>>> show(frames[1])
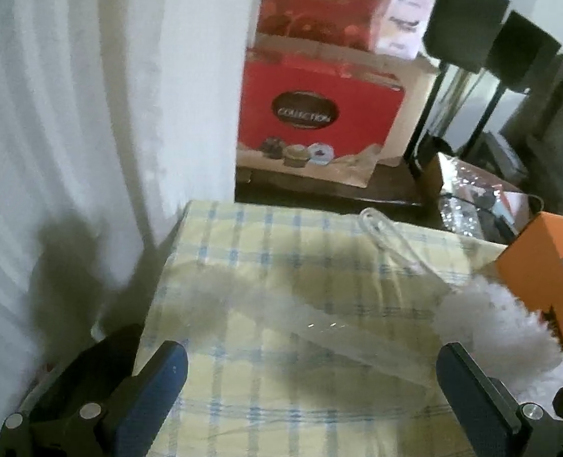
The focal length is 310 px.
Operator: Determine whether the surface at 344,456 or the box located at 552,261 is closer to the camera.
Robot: the surface at 344,456
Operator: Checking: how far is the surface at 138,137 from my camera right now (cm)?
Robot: 23.4 cm
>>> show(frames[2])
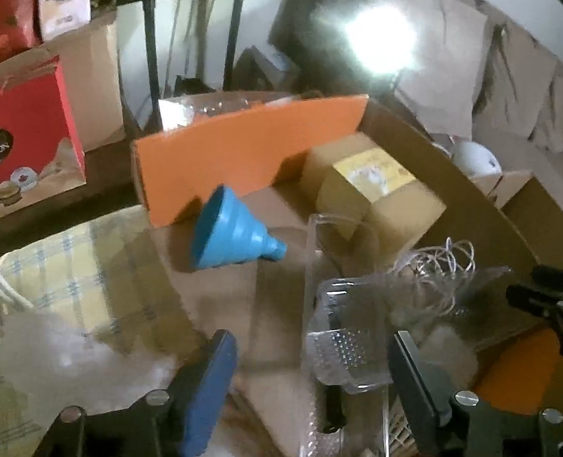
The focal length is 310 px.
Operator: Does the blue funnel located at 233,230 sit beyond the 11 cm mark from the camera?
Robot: yes
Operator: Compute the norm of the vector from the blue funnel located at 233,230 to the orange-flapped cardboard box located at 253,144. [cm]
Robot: 8.4 cm
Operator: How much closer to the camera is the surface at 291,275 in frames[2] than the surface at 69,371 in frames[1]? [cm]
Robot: 8.1 cm
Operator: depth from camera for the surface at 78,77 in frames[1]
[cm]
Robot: 17.8 cm
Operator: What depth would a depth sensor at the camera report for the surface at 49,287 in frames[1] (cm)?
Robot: 28.4 cm
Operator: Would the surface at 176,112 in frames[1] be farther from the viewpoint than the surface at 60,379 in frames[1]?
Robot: no
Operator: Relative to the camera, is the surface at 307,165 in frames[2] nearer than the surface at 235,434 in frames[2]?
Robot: no
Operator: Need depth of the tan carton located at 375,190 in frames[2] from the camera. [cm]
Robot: 25.2 cm
